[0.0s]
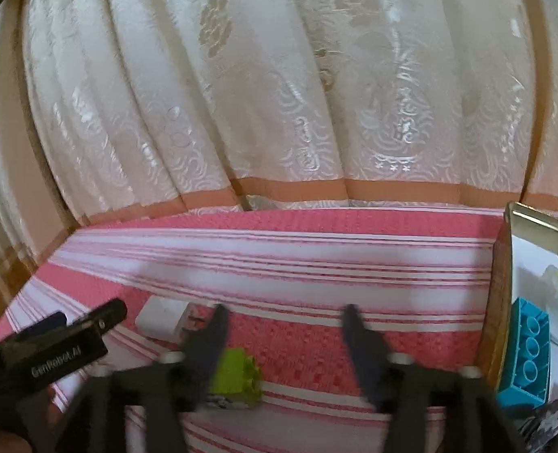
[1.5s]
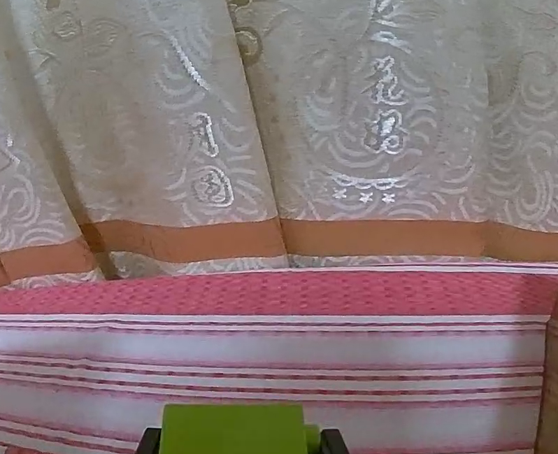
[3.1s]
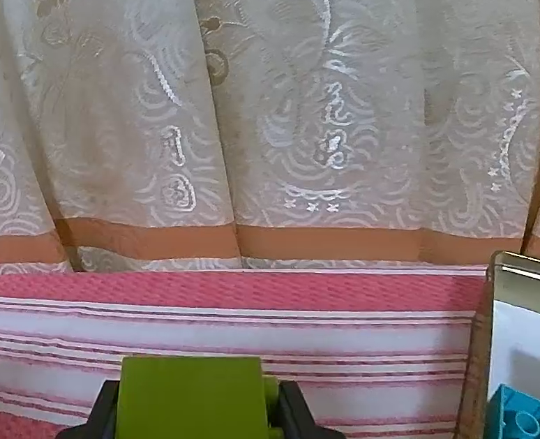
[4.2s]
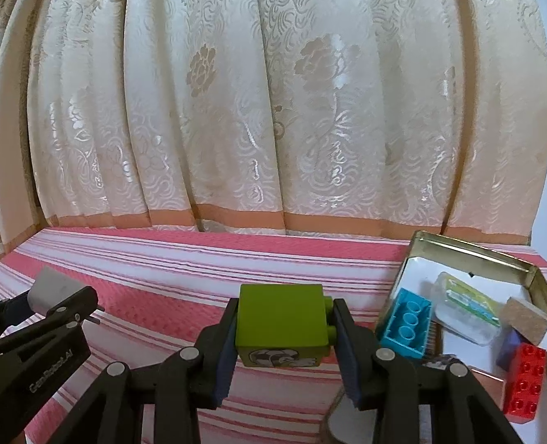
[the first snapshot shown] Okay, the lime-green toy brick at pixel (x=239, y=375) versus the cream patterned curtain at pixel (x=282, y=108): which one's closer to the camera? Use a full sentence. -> In the comparison between the lime-green toy brick at pixel (x=239, y=375) and the cream patterned curtain at pixel (x=282, y=108), the closer to the camera is the lime-green toy brick.
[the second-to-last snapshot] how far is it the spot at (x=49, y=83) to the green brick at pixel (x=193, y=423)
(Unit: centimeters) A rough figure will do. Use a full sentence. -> In the real scene, the spot at (x=49, y=83) and the green brick at pixel (x=193, y=423) are separated by 31 centimetres, point to point.
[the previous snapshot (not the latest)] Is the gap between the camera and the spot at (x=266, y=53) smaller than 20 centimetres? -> no
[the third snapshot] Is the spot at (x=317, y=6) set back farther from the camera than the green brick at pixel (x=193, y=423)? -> yes
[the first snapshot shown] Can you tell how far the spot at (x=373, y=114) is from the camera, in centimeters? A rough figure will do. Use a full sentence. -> By my estimate, the spot at (x=373, y=114) is 24 centimetres from the camera.
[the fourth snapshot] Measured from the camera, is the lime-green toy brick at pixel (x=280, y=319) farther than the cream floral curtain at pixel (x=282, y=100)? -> no
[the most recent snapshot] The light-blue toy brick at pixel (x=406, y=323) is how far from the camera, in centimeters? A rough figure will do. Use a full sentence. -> The photo places the light-blue toy brick at pixel (x=406, y=323) at a depth of 15 centimetres.
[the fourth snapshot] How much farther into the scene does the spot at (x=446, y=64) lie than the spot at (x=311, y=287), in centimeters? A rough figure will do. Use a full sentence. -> The difference in camera distance, the spot at (x=446, y=64) minus the spot at (x=311, y=287), is 14 centimetres.
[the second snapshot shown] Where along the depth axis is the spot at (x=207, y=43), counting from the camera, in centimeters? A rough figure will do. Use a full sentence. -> The spot at (x=207, y=43) has a depth from the camera of 24 centimetres.
